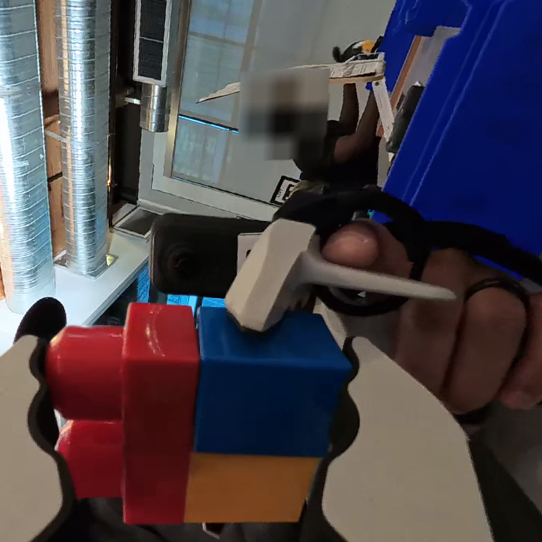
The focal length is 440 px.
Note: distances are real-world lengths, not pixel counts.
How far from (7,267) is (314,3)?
3.680m

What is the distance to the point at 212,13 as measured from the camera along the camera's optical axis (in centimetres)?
505.2

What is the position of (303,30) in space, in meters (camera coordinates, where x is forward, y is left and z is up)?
(4.904, -0.208, 2.171)

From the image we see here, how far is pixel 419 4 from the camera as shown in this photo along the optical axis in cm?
85.0

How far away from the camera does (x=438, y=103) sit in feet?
1.751

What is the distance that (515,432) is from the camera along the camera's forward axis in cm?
29.5

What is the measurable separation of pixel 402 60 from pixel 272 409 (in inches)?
83.86

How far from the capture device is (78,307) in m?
3.643

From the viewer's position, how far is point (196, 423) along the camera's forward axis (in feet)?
0.353

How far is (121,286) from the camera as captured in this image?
4116 millimetres

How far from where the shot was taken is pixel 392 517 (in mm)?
68

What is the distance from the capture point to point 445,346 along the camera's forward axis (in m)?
0.176

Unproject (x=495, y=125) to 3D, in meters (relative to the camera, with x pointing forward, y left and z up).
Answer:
(0.343, -0.139, 0.085)

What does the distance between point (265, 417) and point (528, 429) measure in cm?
24.3

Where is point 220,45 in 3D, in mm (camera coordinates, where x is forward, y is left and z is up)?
(5151, 613, 2225)
